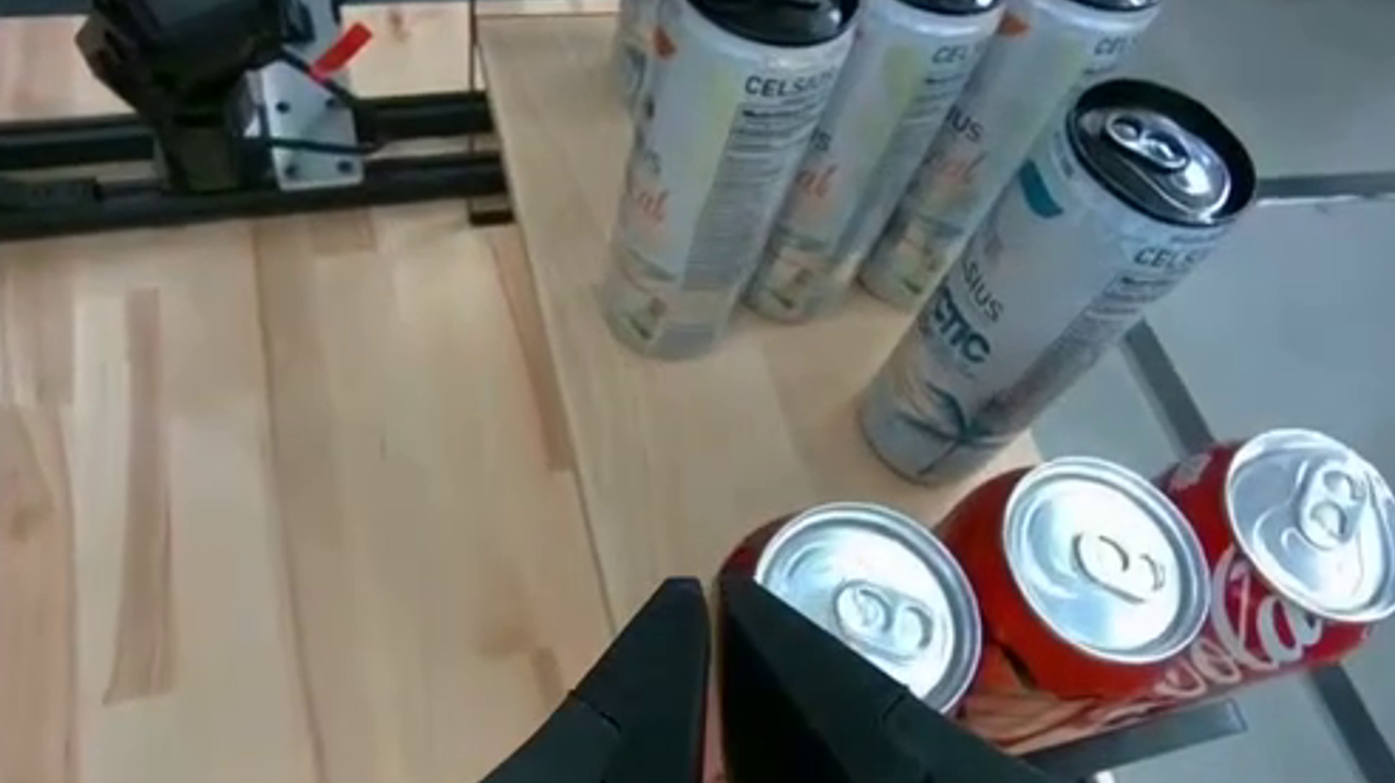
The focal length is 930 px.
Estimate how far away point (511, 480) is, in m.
0.504
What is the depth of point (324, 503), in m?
0.482
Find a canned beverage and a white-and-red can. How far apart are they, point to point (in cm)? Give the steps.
Canned beverage: at (1132, 191), depth ≈ 23.8 cm
White-and-red can: at (1288, 506), depth ≈ 23.6 cm
Offset across the image ≈ 9.1 cm
Depth offset = 23.8 - 23.6 = 0.2 cm
Distance = √(offset across the image² + depth offset²) = √(9.1² + 0.2²) = 9.1 cm
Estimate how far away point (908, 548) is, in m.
0.217
